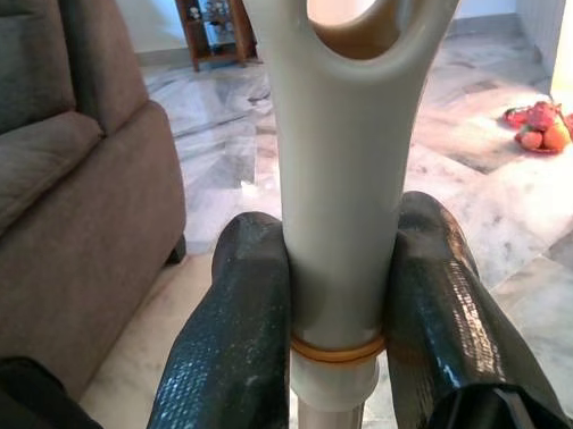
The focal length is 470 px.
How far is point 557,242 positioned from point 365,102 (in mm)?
1270

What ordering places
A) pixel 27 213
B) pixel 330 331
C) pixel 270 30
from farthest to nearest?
pixel 27 213 > pixel 330 331 > pixel 270 30

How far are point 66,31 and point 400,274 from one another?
0.98 m

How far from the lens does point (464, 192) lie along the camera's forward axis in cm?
136.7

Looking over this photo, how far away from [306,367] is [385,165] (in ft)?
0.16

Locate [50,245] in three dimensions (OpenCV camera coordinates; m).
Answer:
(-0.405, 0.054, 0.813)

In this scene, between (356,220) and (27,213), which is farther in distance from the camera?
(27,213)

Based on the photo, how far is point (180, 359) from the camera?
6.3cm

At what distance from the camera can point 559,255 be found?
109.7 cm

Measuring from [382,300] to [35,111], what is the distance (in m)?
0.92

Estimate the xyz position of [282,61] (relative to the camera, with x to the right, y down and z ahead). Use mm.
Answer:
(0, -21, 63)

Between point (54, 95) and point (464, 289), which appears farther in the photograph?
point (54, 95)

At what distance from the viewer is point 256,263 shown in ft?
0.26

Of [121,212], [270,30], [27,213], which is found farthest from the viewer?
[121,212]

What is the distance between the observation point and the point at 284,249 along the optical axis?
8.5 centimetres

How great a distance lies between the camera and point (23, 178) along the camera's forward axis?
780 mm

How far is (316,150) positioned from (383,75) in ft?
0.05

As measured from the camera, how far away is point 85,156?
89.4cm

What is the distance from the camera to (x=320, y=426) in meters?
0.12

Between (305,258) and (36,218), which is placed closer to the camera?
(305,258)

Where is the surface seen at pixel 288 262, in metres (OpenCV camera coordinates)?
(0.001, 0.009, 0.085)

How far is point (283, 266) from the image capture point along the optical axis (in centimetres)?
8.2
